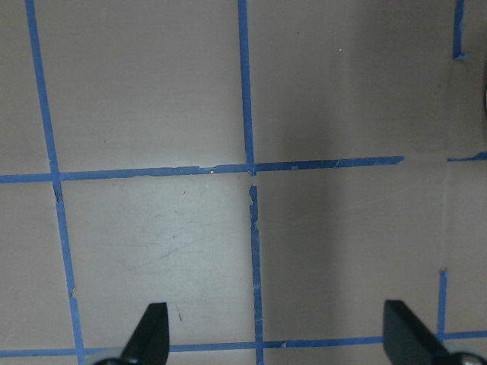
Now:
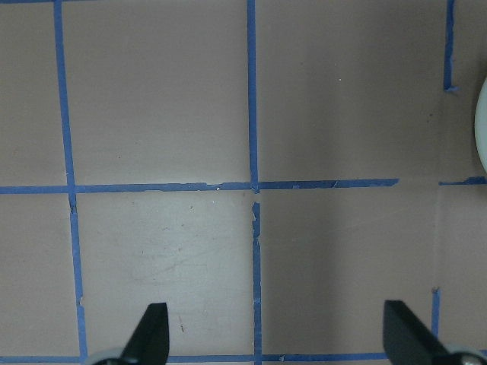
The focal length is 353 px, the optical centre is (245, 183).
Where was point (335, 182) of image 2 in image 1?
[336, 162]
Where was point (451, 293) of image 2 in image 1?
[459, 274]
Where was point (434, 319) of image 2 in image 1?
[440, 301]
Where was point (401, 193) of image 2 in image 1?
[407, 171]
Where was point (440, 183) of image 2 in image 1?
[448, 160]
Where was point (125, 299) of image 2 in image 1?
[120, 290]
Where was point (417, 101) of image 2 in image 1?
[424, 71]
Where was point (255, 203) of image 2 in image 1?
[252, 186]
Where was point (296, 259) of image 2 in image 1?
[296, 244]
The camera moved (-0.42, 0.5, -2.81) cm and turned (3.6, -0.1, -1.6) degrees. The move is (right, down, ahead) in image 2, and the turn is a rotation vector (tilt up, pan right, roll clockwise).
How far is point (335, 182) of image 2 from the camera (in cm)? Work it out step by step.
In image 1: (336, 162)
Lens distortion: small
Without the rotation = (336, 162) rotated by (-3.6, 0.1, 1.6) degrees = (337, 187)
Disparity in y = 187 - 182 = 5 px, too small to triangulate
Estimated depth ≈ 45.3 cm
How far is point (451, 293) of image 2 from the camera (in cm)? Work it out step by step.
In image 1: (459, 274)
Lens distortion: small
Without the rotation = (459, 274) rotated by (-3.6, 0.1, 1.6) degrees = (461, 304)
Disparity in y = 304 - 293 = 11 px
Pixels from centre = 304 - 183 = 121 px
Depth = (focal length * move down - pixels from centre * move ahead) / disparity = (353 * 0.5 - 121 * (-2.81)) / 11 = (176.5 - (-340.01)) / 11 = 516.51 / 11 = 47.0 cm
